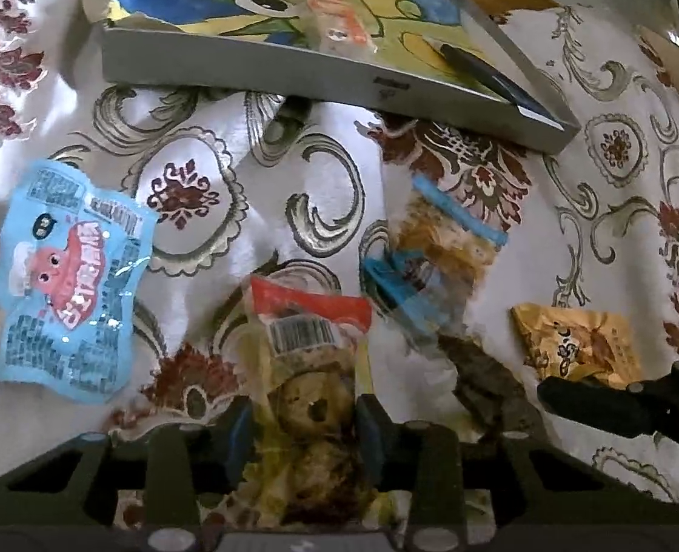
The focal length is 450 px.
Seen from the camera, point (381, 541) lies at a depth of 5.8 centimeters.
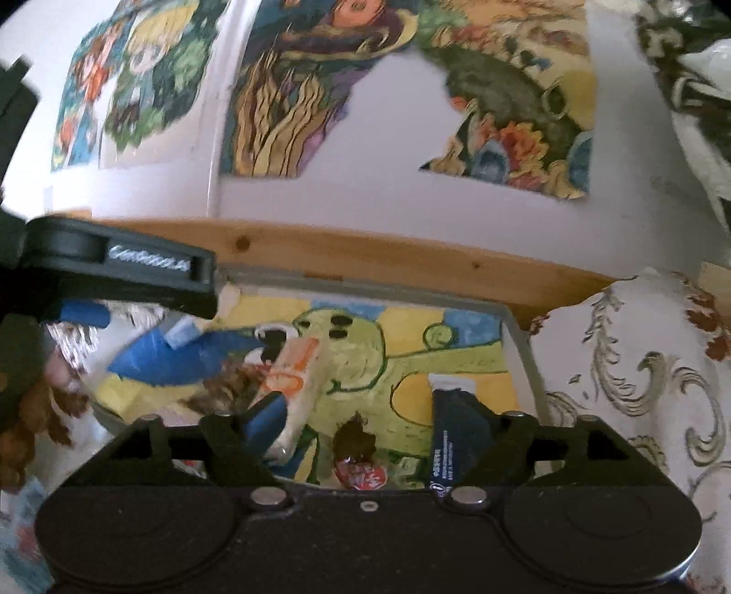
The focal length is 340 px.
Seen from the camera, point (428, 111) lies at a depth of 38.5 centimeters.
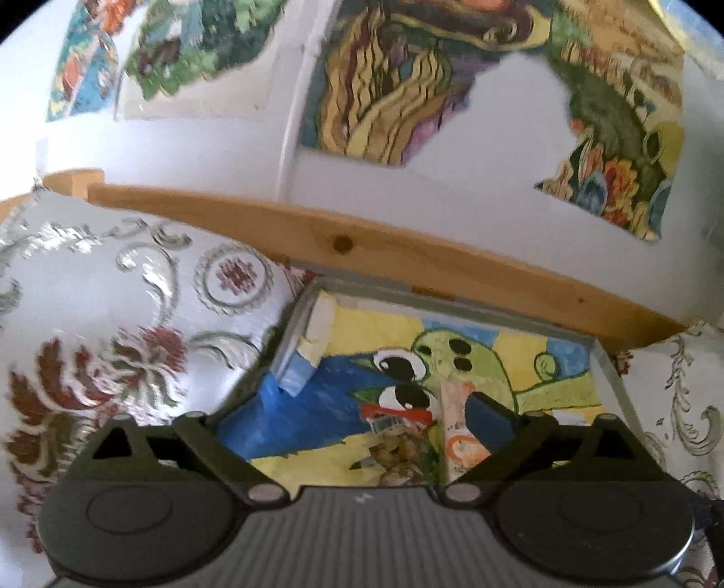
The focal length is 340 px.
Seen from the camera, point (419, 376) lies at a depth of 30.3 centimeters.
